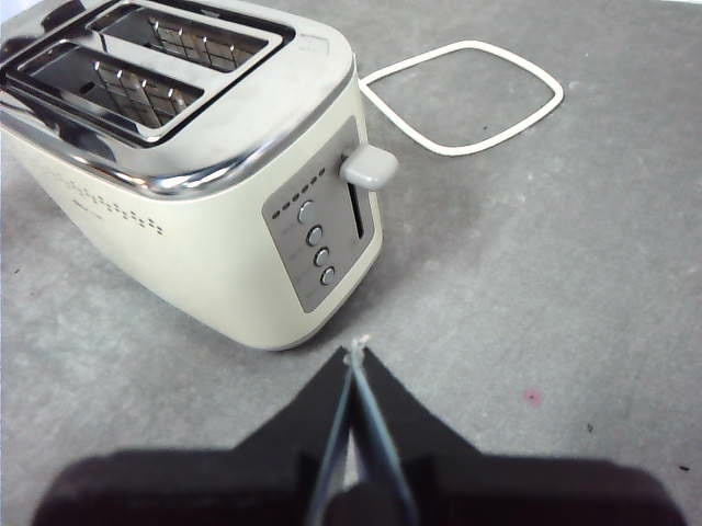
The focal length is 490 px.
The spot at 529,156 to the spot at 463,313, how far? Report lengths in meters. Leave out the unit. 0.181
From where this photo was taken, how far away is the spot at 463,313? Report lengths in meters. Leave out the unit. 0.368
Checking: how far is the spot at 606,129 from my camera right now? Report lengths in meters. Leave out the unit. 0.464
